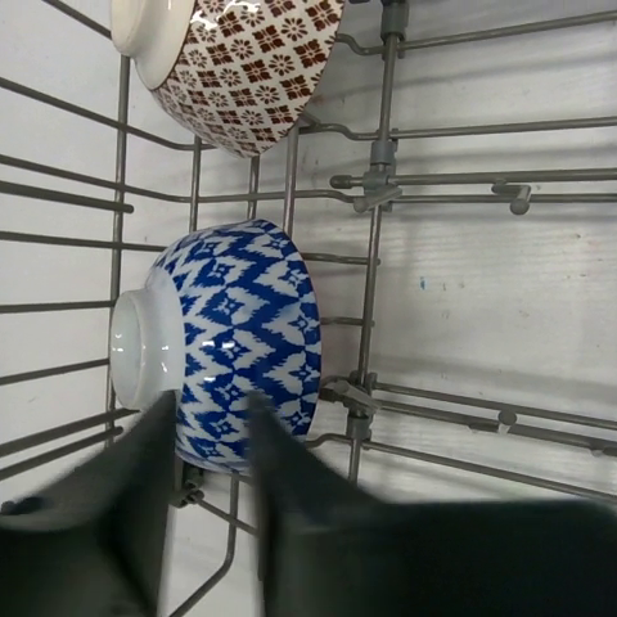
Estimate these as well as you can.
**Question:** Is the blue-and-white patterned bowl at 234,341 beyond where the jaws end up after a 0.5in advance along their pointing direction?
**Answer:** yes

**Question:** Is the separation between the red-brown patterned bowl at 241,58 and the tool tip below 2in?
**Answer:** no

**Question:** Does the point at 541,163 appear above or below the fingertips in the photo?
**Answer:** above

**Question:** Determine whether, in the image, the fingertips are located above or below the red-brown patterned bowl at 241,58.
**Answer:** below

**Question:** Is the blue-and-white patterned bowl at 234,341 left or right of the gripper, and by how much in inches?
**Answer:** right by 0.2

